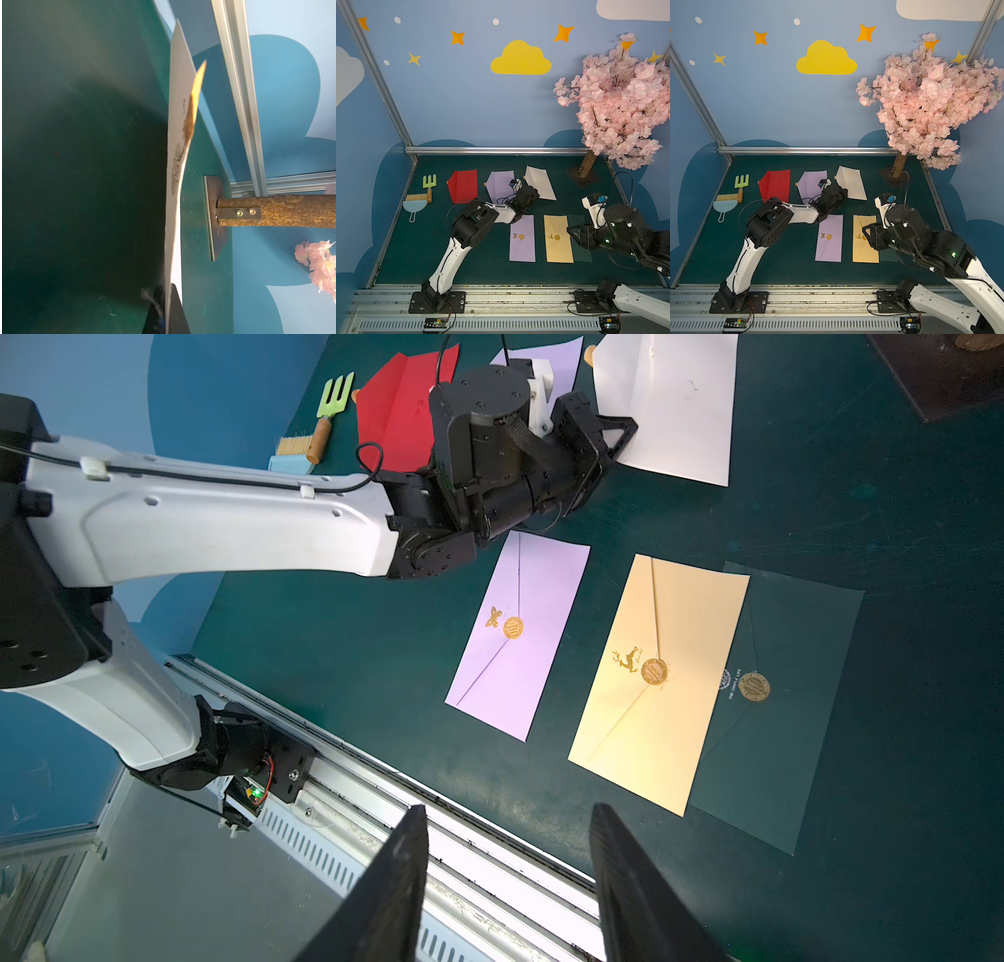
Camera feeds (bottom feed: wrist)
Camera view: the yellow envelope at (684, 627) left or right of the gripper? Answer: Right
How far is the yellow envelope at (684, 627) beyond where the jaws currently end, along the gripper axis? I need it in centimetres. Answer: Roughly 25.9 centimetres
